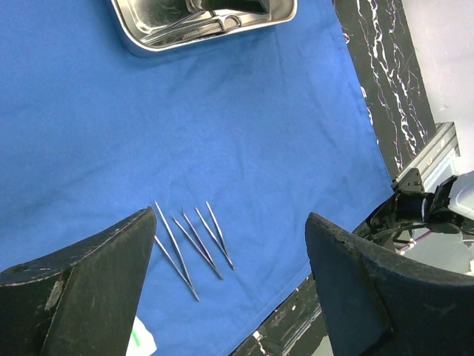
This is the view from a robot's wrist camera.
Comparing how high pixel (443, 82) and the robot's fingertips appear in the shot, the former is higher.
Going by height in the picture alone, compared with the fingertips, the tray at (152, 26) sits higher.
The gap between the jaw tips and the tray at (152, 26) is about 276 millimeters.
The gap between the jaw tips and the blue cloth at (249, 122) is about 266 millimeters.
